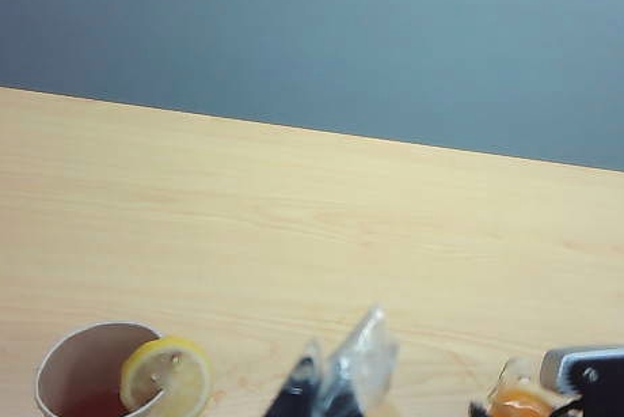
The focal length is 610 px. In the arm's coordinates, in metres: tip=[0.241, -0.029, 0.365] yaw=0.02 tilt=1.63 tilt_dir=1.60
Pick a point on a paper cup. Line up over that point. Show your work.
Paper cup: at (79, 372)
Where the gripper would land: below the picture
Offset right in the picture ≈ -0.140 m
Offset up in the picture ≈ 0.217 m
Picture right, in the arm's axes = (cos(yaw), sin(yaw)) = (cos(0.02), sin(0.02)) = (1.000, 0.020)
Picture up, in the arm's axes = (-sin(yaw), cos(yaw)) = (-0.020, 1.000)
Move = offset right × picture right + offset up × picture up = -0.140 × (1.000, 0.020) + 0.217 × (-0.020, 1.000) = (-0.144, 0.214) m
Goal = tip + move = (0.241, -0.029) + (-0.144, 0.214) = (0.097, 0.185) m
Length of the move = √((-0.144)² + 0.214²) = 0.258 m
Lined up already (within 0.02 m)? 0.258 ≥ 0.02, so no
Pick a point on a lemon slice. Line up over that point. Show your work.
Lemon slice: at (170, 364)
Where the gripper would land: below the picture
Offset right in the picture ≈ -0.080 m
Offset up in the picture ≈ 0.205 m
Picture right, in the arm's axes = (cos(yaw), sin(yaw)) = (cos(0.02), sin(0.02)) = (1.000, 0.020)
Picture up, in the arm's axes = (-sin(yaw), cos(yaw)) = (-0.020, 1.000)
Move = offset right × picture right + offset up × picture up = -0.080 × (1.000, 0.020) + 0.205 × (-0.020, 1.000) = (-0.084, 0.203) m
Goal = tip + move = (0.241, -0.029) + (-0.084, 0.203) = (0.157, 0.174) m
Length of the move = √((-0.084)² + 0.203²) = 0.220 m
Lined up already (within 0.02 m)? 0.220 ≥ 0.02, so no
